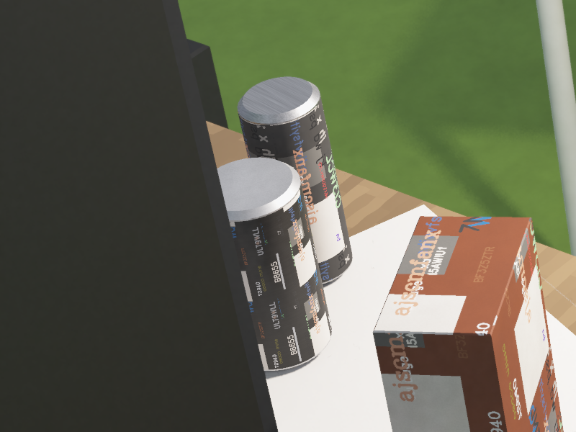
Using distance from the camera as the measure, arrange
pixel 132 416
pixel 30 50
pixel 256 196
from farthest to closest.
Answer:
pixel 256 196, pixel 132 416, pixel 30 50

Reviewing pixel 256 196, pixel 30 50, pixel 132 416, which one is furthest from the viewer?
pixel 256 196

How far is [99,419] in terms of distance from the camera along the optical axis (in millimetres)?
1193

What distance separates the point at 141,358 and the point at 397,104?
210.0 centimetres

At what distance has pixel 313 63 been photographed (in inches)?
134.22

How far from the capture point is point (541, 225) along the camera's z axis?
9.754 ft

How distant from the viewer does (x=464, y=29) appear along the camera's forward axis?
11.200 ft

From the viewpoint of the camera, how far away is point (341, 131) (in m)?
3.243

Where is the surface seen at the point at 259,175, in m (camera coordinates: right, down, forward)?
(-0.017, -0.025, 1.457)

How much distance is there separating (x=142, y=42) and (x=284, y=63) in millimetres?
2296

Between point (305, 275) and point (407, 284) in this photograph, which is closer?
point (407, 284)

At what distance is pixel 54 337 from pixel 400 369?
202 millimetres

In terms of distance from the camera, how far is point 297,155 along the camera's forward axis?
1.503 metres

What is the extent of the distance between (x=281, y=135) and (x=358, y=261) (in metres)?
0.127

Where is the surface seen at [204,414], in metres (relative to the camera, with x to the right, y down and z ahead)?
(-0.043, 0.103, 1.242)

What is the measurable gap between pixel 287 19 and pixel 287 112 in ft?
6.740

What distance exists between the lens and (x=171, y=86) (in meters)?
1.154

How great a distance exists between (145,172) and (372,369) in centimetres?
36.0

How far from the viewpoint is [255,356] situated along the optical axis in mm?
1254

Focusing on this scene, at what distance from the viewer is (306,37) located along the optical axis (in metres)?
3.477

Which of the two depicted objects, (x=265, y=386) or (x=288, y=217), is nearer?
(x=265, y=386)

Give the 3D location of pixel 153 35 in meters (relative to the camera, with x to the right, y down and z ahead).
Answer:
(-0.064, -0.085, 1.136)
